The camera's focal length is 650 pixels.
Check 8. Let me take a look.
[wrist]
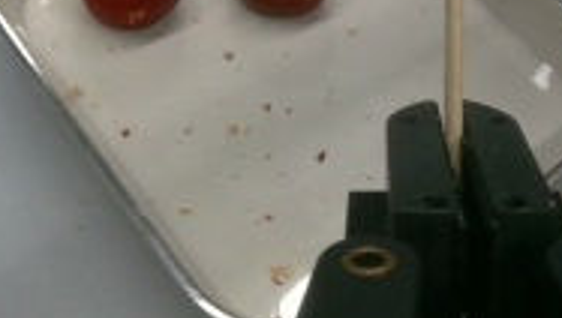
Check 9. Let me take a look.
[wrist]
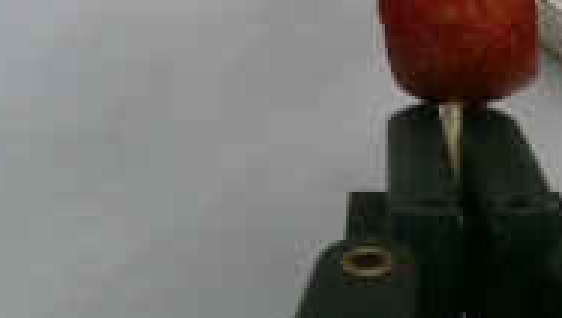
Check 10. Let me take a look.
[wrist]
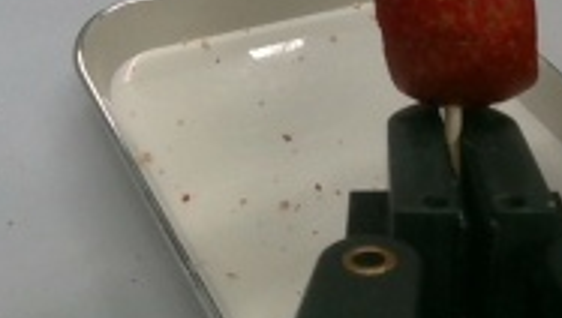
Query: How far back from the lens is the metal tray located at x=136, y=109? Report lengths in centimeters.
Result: 20.9 cm
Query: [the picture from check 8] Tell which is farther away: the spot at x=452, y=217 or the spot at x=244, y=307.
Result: the spot at x=244, y=307
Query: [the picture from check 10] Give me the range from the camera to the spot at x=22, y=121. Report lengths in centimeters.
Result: 20.3 cm
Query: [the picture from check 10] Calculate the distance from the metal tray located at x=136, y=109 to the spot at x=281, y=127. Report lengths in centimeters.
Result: 4.5 cm
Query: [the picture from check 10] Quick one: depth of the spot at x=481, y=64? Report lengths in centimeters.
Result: 8.5 cm
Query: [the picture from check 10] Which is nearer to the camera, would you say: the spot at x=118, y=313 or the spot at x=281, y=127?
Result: the spot at x=118, y=313
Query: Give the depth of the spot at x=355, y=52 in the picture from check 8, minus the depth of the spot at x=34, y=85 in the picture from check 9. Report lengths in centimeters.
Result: 3.3 cm
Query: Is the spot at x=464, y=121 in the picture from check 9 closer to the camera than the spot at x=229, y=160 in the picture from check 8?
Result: yes
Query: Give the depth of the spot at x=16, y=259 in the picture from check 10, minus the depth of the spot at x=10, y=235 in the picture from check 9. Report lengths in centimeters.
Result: 2.7 cm
